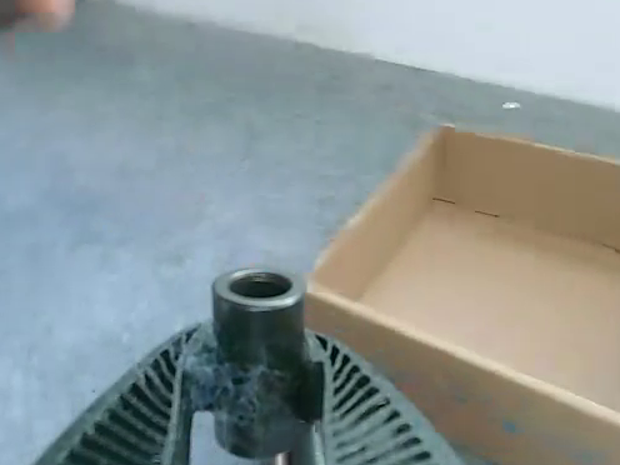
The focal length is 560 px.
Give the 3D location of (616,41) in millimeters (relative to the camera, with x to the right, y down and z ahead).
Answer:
(216, -134, 406)

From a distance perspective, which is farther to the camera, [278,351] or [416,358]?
[416,358]

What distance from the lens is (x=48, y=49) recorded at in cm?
58.9

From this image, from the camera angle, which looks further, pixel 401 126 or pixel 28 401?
pixel 401 126

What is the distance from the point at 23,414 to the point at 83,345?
0.133 feet

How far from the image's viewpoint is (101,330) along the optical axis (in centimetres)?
27.9

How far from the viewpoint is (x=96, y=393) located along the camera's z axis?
0.250 metres

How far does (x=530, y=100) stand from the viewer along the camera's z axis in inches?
17.56

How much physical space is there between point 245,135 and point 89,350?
0.212 meters

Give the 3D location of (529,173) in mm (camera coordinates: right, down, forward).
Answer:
(118, -32, 309)

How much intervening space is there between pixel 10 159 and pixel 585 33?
0.431 meters

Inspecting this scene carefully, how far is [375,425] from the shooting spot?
93 millimetres

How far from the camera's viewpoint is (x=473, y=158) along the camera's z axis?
322 millimetres

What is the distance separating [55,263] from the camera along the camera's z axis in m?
0.321

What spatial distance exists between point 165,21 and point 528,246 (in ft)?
1.601

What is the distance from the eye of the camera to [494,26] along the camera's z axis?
448mm

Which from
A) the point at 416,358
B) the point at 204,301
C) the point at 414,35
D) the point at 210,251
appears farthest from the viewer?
the point at 414,35
